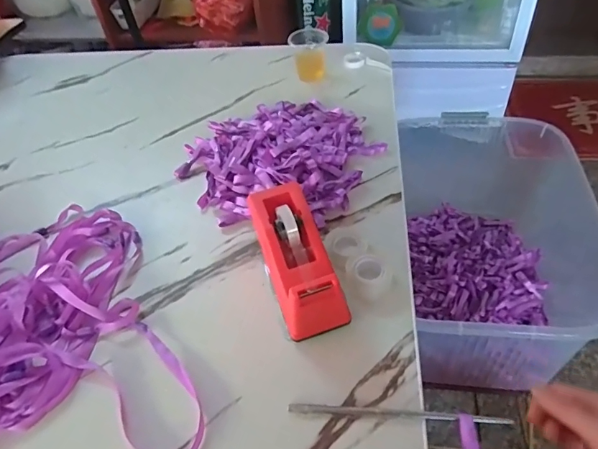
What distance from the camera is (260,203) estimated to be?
455mm

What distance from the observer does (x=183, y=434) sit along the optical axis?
36.5cm

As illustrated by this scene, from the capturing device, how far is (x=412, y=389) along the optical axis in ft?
1.240

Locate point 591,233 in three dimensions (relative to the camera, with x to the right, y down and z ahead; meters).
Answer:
(0.468, 0.014, 0.691)

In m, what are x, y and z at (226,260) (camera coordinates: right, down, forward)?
(-0.082, 0.041, 0.495)

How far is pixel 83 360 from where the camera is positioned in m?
0.425

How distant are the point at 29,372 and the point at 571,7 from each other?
276.7 cm

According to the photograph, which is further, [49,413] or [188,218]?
[188,218]

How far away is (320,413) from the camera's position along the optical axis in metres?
0.368

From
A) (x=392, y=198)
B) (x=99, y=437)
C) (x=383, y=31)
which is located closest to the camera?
(x=99, y=437)

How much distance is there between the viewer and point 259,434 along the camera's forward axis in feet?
1.192

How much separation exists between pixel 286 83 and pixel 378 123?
0.626 ft

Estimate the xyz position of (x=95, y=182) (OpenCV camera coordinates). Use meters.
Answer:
(-0.288, -0.059, 0.622)

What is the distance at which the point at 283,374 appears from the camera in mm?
397

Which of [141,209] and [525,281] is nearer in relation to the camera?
[141,209]

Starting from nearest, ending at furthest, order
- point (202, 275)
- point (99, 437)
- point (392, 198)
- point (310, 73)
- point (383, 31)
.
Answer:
point (99, 437) < point (202, 275) < point (392, 198) < point (310, 73) < point (383, 31)

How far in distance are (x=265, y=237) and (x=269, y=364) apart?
121mm

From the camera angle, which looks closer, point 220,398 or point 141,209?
point 220,398

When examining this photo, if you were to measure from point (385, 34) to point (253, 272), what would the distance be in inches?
50.42

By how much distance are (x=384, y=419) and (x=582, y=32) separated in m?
2.579

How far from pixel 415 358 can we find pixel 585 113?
1907mm

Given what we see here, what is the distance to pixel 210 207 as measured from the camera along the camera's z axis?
55.3 centimetres

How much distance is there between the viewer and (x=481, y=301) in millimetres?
769
